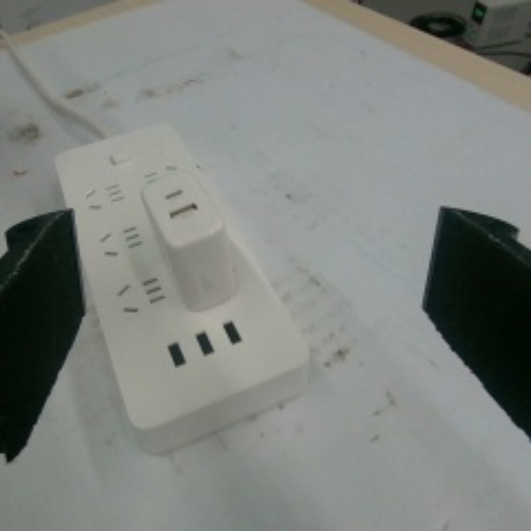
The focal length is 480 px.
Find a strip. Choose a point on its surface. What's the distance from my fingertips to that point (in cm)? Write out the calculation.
Where the fingertips would meet: pixel (254, 293), depth ≈ 11.2 cm
Strip: pixel (129, 167), depth ≈ 31.8 cm
Forward = object depth − fingertip depth = 31.8 − 11.2 = 20.6 cm
Right of the fingertips ≈ -6.6 cm
Down from the fingertips ≈ -7.1 cm
Straight-line distance = √(forward² + right² + down²) = √(20.6² + (-6.6)² + (-7.1)²) = 22.8 cm
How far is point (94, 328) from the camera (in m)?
0.27
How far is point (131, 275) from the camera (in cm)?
25.7
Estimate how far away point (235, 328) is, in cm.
22.9
